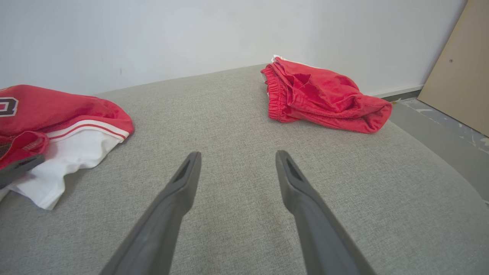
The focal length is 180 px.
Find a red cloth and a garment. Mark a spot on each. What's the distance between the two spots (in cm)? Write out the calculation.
Red cloth: at (314, 96), depth ≈ 23.8 cm
Garment: at (80, 123), depth ≈ 22.1 cm
Offset across the image ≈ 29.5 cm
Depth offset = 23.8 - 22.1 = 1.7 cm
Distance = √(offset across the image² + depth offset²) = √(29.5² + 1.7²) = 29.5 cm
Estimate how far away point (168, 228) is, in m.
0.067
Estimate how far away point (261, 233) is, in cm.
15.6
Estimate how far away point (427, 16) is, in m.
0.645
